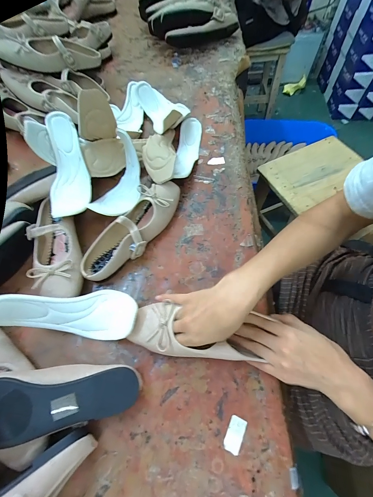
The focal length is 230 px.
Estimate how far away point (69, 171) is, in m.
0.44
